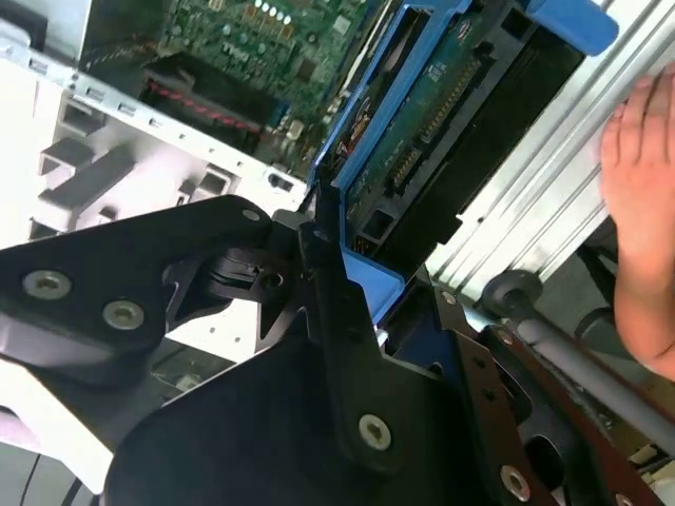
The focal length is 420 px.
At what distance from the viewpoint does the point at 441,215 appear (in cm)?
12.6

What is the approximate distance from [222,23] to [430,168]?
1.201 ft

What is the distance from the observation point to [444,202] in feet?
0.41

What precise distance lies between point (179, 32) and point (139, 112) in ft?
0.53

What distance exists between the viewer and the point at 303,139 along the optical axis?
1.418ft

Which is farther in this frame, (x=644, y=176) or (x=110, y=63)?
(x=644, y=176)

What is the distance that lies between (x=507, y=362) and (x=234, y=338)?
56.7 centimetres

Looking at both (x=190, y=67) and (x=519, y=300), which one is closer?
(x=190, y=67)

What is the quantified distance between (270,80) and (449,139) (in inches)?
14.10

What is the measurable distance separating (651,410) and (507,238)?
255 mm

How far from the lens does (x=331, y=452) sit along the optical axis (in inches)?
2.49

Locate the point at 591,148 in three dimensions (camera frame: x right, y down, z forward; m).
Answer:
(0.294, -0.117, 0.476)

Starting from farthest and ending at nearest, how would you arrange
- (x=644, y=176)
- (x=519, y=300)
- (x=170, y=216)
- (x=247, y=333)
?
(x=247, y=333)
(x=519, y=300)
(x=644, y=176)
(x=170, y=216)

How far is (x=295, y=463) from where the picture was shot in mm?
64

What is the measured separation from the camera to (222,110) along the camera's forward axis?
30.1cm

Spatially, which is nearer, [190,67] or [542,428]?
[542,428]

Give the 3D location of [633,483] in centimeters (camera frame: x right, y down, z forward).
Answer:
(6.3, 4.9, 8.8)

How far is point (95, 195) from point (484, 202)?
17.07 inches

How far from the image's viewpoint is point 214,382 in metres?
0.07

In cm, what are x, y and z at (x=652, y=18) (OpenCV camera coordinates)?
(31.1, -22.8, 40.7)

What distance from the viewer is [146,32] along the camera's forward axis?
370mm

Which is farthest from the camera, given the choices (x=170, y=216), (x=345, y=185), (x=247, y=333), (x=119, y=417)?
(x=247, y=333)

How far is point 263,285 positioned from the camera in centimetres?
11.2
